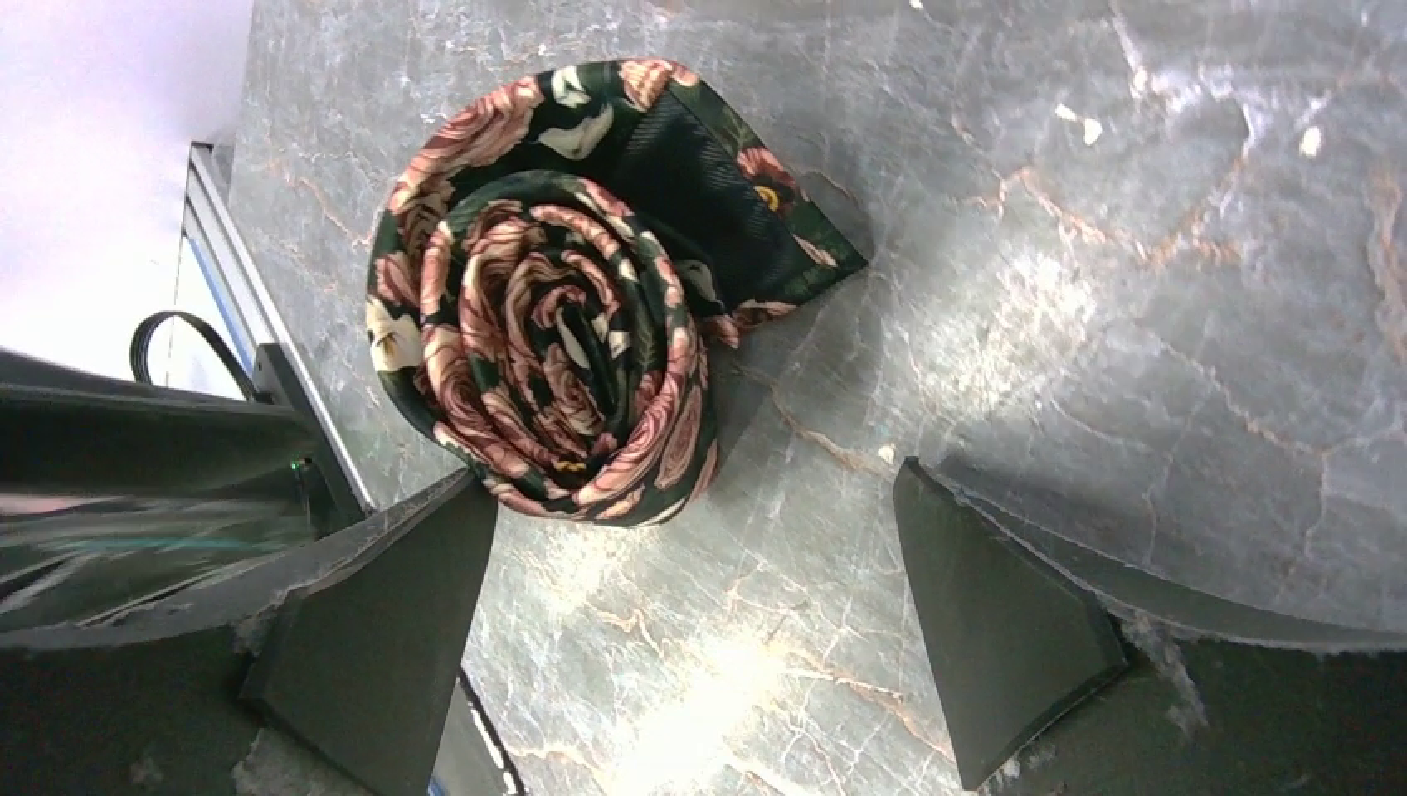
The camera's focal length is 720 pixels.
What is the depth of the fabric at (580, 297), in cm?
14.3
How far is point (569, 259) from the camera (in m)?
0.154
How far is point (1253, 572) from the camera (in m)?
0.117
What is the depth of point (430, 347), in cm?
14.8
